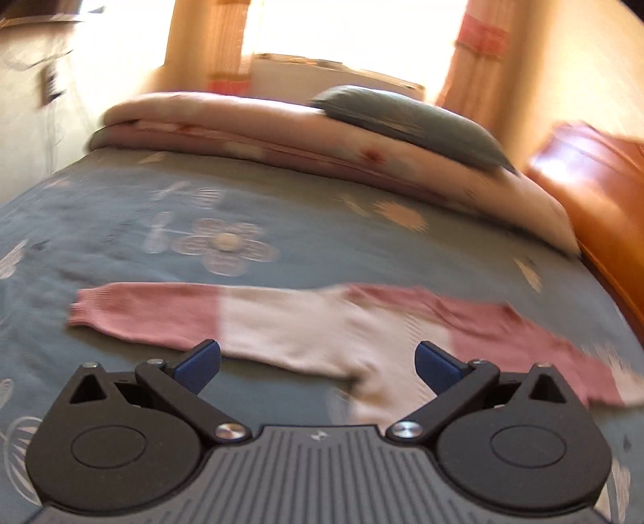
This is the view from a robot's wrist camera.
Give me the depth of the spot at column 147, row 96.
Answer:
The z-distance from the camera to the spot at column 147, row 96 is 31.9 in.
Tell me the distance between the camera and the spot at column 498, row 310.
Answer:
In this image, the depth of the spot at column 498, row 310 is roughly 19.5 in.
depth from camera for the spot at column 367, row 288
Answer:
The camera's distance to the spot at column 367, row 288 comes out to 17.9 in.
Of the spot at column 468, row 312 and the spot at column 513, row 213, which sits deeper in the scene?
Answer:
Of the spot at column 468, row 312 and the spot at column 513, row 213, the camera is farther from the spot at column 513, row 213.
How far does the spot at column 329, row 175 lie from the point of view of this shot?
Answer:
Relative to the camera, the spot at column 329, row 175 sits at a depth of 33.8 in.
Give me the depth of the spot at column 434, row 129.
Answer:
The camera sees the spot at column 434, row 129 at a depth of 31.8 in.
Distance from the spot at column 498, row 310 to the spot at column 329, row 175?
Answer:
The Euclidean distance from the spot at column 329, row 175 to the spot at column 498, row 310 measures 23.6 in.
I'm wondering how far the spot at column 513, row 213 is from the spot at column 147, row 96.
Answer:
As the crow flies, the spot at column 147, row 96 to the spot at column 513, row 213 is 52.6 in.
